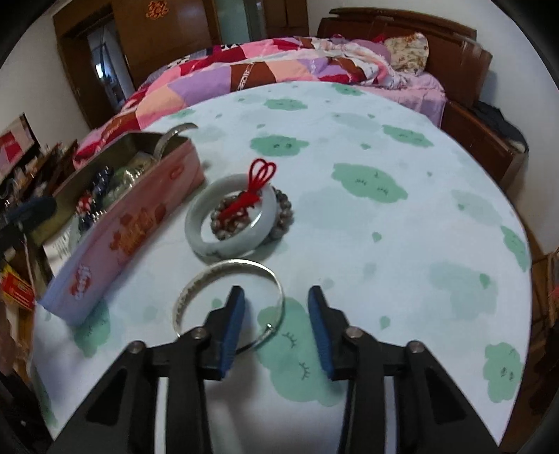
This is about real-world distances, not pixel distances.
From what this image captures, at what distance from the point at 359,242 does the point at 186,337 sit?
0.12 meters

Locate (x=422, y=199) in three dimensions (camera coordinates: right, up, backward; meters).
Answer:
(0.129, 0.026, -0.162)

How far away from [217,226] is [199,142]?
16.2cm

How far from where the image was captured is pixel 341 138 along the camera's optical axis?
0.745 ft

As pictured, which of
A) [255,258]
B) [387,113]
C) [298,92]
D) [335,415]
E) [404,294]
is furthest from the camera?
[298,92]

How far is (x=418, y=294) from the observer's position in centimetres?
11.3

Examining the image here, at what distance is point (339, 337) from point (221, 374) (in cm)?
4.7

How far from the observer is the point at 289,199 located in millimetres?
176

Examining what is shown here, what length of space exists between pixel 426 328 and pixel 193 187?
0.22 meters

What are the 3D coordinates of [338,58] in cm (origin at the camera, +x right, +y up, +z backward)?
(31.3, 87.5, -83.3)

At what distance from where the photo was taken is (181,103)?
0.65 m

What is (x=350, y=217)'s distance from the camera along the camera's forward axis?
15.9 centimetres

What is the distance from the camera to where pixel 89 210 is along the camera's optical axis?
162mm

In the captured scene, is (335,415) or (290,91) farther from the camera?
(290,91)

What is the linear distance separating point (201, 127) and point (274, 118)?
110 mm

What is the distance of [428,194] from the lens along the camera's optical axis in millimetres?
165

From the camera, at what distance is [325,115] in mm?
266

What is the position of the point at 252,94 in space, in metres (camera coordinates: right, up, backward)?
(-0.048, 0.245, -0.341)

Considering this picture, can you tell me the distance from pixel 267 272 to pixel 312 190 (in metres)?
0.08

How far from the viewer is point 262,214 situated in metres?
0.14

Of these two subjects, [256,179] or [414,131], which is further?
[414,131]

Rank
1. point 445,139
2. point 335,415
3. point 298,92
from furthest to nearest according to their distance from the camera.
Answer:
point 298,92
point 445,139
point 335,415

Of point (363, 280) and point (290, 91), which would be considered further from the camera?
point (290, 91)
